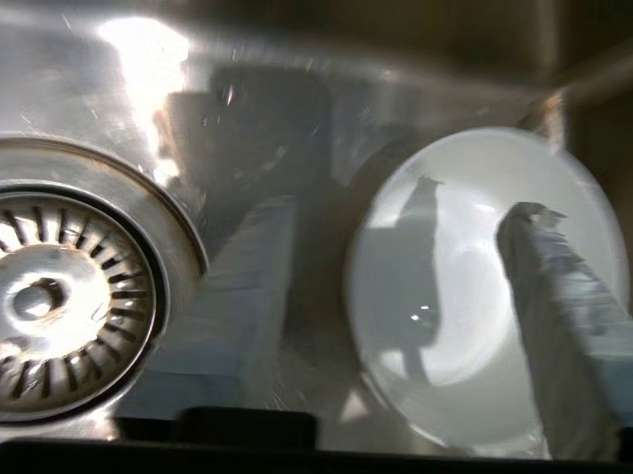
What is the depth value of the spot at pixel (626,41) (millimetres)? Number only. 170
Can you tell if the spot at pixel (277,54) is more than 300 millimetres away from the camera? No.
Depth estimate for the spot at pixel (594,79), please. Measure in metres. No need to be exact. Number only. 0.19
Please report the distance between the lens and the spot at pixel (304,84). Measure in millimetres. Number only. 188
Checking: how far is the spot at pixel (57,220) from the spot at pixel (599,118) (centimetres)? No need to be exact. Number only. 24
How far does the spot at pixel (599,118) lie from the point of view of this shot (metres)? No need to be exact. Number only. 0.19
